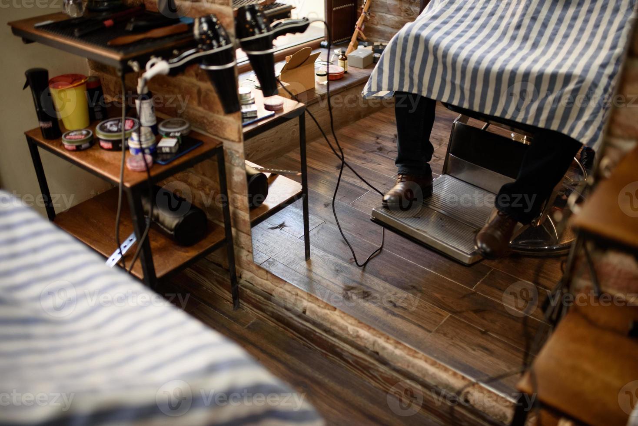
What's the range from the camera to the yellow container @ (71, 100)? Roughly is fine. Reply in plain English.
The yellow container @ (71, 100) lies at roughly 2.3 meters from the camera.

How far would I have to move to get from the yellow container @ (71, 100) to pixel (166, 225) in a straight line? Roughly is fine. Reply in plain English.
The vector from the yellow container @ (71, 100) to pixel (166, 225) has a length of 0.4 meters.

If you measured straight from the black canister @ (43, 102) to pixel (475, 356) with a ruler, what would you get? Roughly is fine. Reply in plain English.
The black canister @ (43, 102) and pixel (475, 356) are 1.4 meters apart.

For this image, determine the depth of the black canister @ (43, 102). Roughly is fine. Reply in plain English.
In this image, the depth of the black canister @ (43, 102) is roughly 2.2 meters.

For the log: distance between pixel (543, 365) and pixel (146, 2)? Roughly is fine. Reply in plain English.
The straight-line distance between pixel (543, 365) and pixel (146, 2) is 1.5 meters.

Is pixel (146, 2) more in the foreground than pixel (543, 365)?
no

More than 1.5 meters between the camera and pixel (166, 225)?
yes

